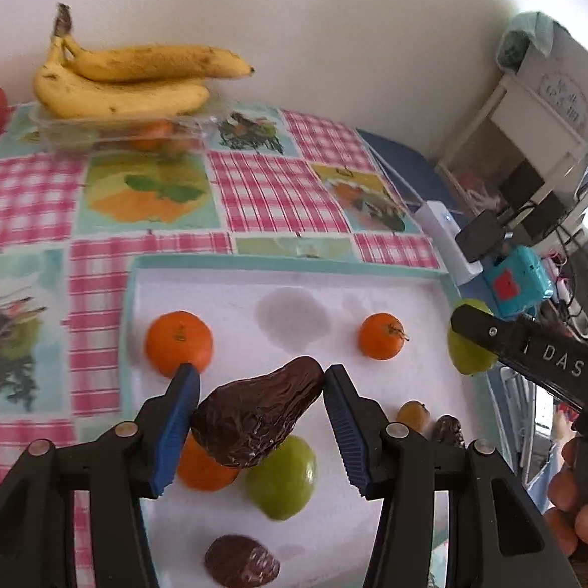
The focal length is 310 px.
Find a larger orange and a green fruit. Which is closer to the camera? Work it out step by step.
Larger orange: pixel (178, 338), depth ~ 15.8 cm
Green fruit: pixel (278, 484), depth ~ 13.4 cm
Comparison: 13.4 < 15.8
Closer: green fruit
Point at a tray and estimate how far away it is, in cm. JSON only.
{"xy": [267, 311], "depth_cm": 22.0}
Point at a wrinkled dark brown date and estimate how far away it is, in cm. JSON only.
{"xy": [242, 419], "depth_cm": 9.7}
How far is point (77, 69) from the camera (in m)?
0.193
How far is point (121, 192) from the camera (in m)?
0.231
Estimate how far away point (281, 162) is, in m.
0.332
